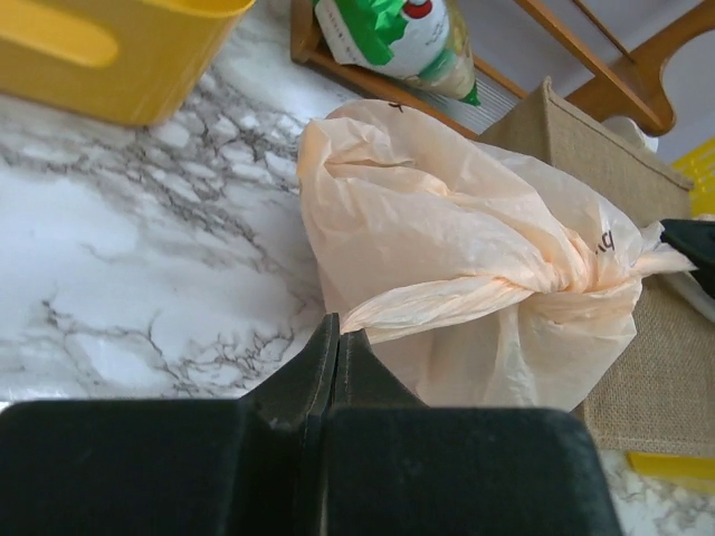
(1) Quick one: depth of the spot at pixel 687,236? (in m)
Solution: 0.353 m
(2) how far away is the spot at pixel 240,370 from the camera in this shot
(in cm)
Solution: 27.8 cm
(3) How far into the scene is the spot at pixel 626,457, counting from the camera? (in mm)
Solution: 523 mm
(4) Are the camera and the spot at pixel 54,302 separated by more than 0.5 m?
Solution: No
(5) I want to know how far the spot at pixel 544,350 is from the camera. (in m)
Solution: 0.218 m
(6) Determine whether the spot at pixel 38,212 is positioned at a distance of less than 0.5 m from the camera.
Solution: Yes
